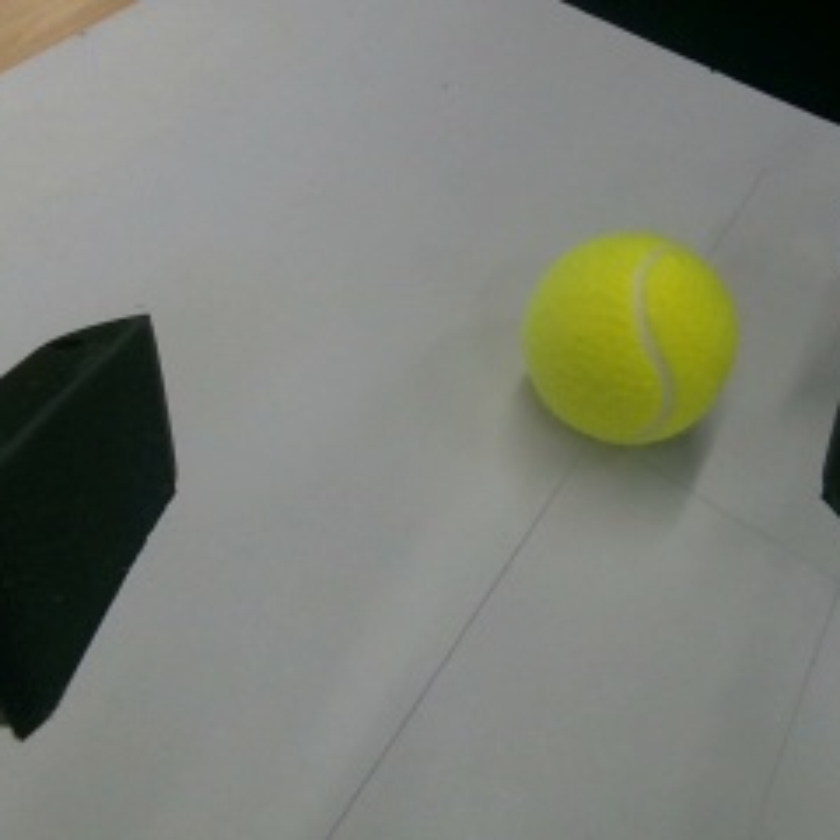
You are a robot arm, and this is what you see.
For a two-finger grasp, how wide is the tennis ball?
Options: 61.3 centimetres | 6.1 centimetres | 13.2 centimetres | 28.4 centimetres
6.1 centimetres
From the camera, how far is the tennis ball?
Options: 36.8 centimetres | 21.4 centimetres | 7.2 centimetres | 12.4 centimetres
21.4 centimetres
